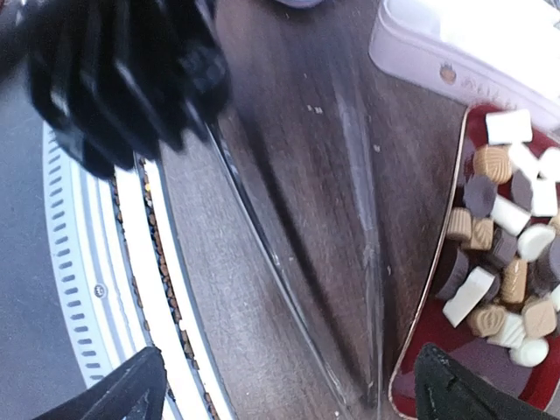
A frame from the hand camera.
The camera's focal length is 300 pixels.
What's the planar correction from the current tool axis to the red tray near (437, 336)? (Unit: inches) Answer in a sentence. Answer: Move the gripper 4.2 inches to the right and 2.7 inches down.
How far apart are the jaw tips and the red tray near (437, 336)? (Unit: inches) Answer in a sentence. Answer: I'd put it at 5.6 inches.
